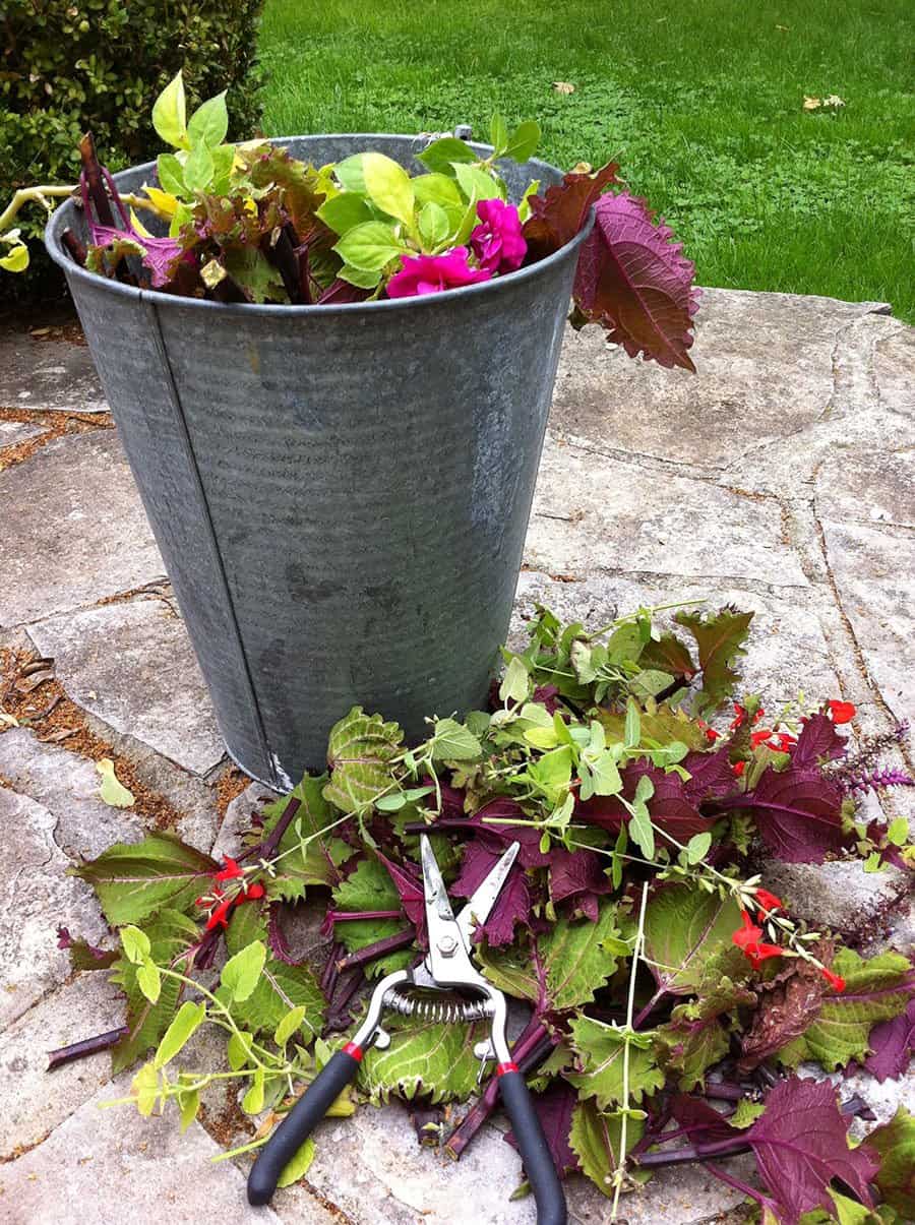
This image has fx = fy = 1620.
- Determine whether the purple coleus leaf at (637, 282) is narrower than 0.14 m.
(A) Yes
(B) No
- A
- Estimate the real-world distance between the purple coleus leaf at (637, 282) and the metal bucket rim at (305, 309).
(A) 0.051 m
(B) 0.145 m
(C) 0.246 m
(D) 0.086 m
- C
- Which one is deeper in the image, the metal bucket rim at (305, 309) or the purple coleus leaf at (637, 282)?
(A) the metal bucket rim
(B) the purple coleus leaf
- B
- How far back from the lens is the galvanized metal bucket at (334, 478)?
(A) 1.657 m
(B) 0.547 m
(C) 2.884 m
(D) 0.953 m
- D
